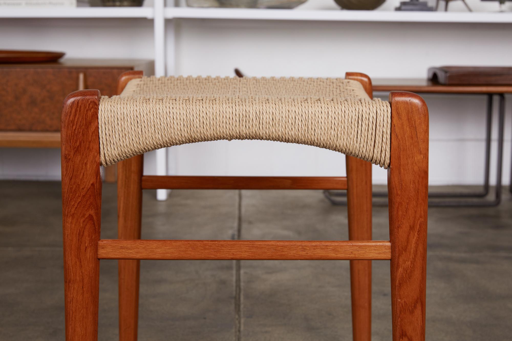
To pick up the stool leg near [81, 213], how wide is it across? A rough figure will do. Maybe 41 millimeters.
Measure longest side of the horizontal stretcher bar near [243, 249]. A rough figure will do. 329 millimeters, roughly.
